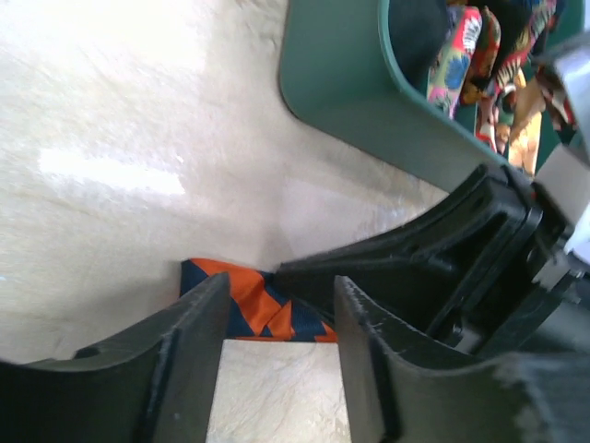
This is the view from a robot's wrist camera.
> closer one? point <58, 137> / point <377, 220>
point <58, 137>
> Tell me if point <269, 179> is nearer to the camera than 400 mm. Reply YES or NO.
YES.
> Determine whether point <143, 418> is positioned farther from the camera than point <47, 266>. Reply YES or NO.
NO.
